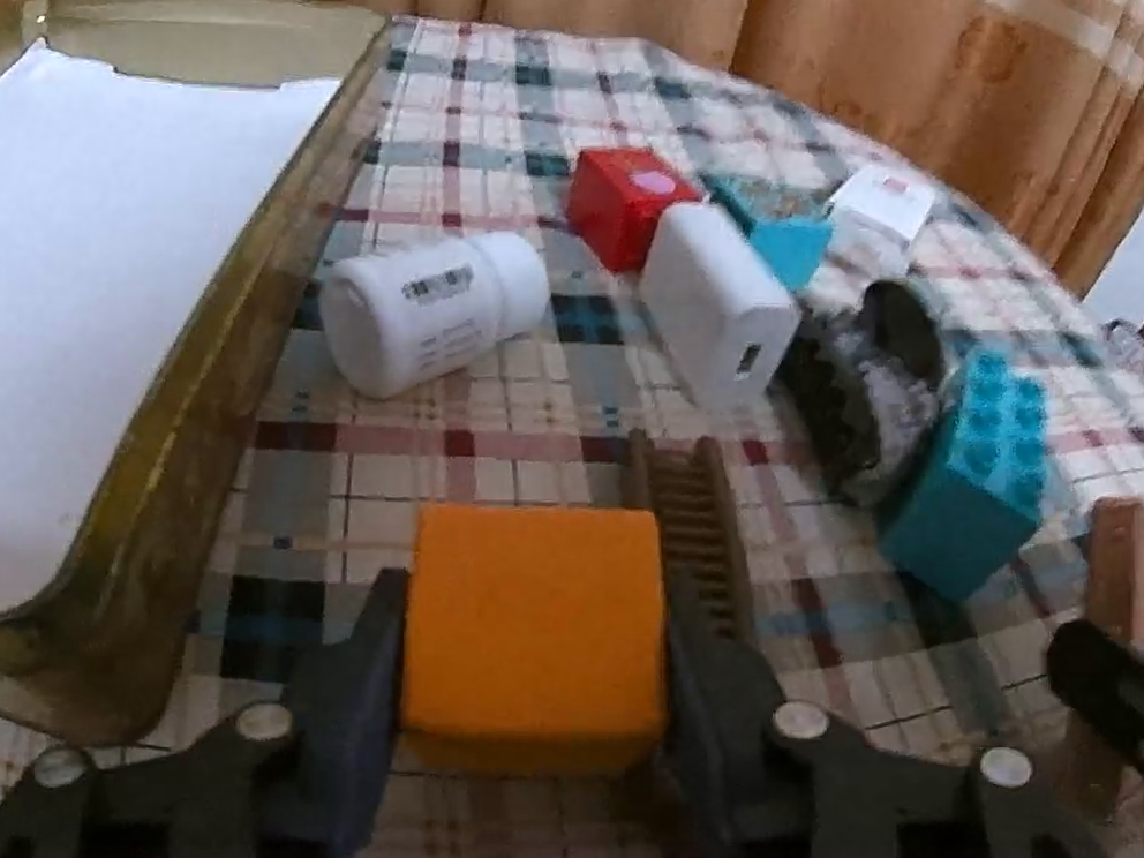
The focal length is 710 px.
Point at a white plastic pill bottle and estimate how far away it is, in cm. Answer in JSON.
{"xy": [428, 316], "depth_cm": 16.4}
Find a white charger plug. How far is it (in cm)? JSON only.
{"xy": [716, 306], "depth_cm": 18.3}
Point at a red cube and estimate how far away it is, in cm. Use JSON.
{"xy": [625, 205], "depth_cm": 22.5}
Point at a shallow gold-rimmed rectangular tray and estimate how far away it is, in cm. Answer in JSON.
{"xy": [168, 450], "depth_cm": 10.8}
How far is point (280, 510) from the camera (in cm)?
15.5
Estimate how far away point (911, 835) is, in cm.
6.2
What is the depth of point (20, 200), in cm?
19.5
